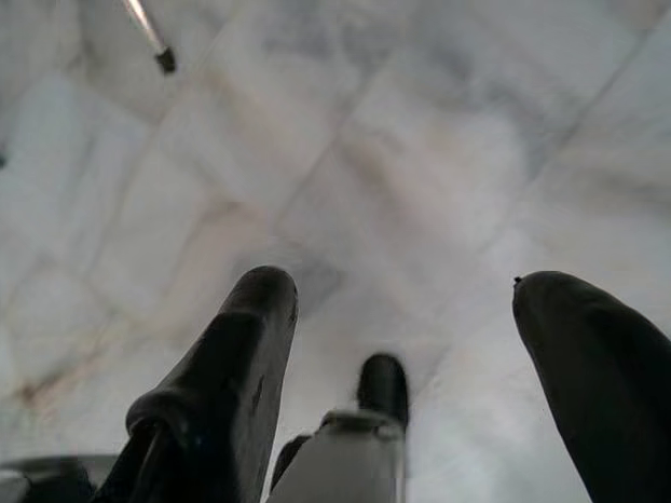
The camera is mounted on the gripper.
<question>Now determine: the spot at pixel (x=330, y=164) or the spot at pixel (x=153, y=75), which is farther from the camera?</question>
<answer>The spot at pixel (x=153, y=75).</answer>
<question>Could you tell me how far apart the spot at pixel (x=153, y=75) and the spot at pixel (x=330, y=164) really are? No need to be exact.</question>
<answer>0.38 m.</answer>
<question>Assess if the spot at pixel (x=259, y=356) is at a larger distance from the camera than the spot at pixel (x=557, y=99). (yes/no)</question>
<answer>No.</answer>
